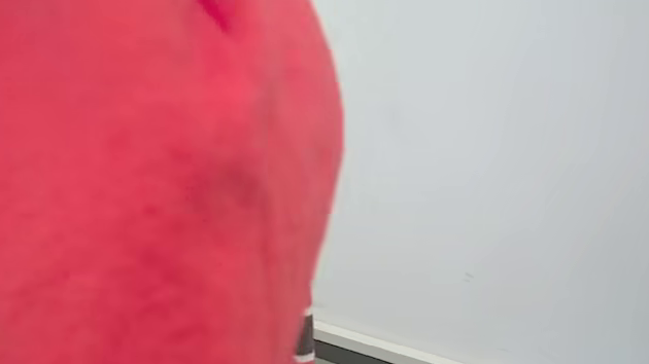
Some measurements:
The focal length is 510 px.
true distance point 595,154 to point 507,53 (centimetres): 11.5
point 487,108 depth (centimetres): 51.9
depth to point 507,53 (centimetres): 49.3
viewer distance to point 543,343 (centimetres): 60.2
